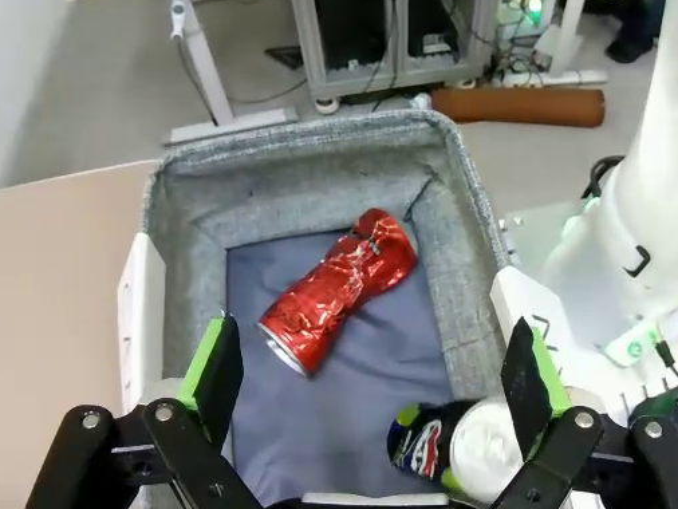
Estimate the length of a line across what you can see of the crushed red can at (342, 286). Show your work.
Physical size: about 13.8 cm
Opposite edges: (278, 353), (401, 226)
Apparent size = sqrt((401 - 278)^2 + (353 - 226)^2) = 177 px
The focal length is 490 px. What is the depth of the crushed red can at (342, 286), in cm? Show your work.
Depth = focal length * physical size / apparent size = 490 * 13.8 / 177 = 38.2 cm
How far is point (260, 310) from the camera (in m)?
0.388
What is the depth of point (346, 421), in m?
0.338
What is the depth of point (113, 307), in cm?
40.0
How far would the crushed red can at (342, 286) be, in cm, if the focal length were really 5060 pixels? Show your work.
Depth = focal length * physical size / apparent size = 5060 * 13.8 / 177 = 394.5 cm
